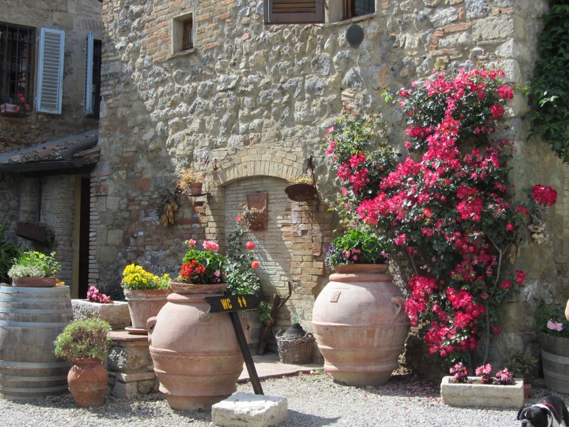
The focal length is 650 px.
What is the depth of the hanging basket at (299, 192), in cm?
673.8
